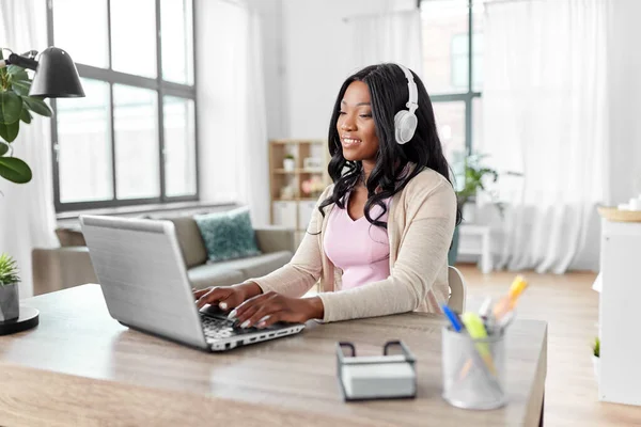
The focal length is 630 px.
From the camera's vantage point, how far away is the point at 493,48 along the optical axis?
6109mm

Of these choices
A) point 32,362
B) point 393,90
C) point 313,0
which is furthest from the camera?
point 313,0

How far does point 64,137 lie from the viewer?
15.1 feet

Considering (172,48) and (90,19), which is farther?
(172,48)

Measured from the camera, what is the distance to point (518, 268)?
6.17 metres

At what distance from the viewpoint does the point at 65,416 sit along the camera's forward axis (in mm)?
940

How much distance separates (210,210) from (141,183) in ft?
2.16

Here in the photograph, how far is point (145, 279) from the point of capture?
3.39 feet

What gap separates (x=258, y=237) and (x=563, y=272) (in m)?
2.98

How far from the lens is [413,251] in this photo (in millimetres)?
1320

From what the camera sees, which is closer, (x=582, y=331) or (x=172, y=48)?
(x=582, y=331)

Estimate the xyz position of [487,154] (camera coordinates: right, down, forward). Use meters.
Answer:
(1.63, -0.58, 6.14)

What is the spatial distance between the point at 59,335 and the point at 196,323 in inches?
13.8

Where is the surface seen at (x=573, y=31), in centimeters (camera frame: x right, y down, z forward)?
(233, -168, 580)

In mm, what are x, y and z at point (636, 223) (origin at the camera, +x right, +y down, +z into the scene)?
(1201, 39, 2391)

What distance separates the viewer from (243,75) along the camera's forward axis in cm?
623

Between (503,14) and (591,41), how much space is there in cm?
84

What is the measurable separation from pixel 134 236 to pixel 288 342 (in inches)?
12.3

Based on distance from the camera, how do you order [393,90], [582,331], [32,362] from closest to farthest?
[32,362] < [393,90] < [582,331]

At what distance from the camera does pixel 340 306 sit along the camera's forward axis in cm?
119

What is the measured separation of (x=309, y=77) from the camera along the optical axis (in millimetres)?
6977

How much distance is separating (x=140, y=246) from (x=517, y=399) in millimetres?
606

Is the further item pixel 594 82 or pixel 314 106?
pixel 314 106
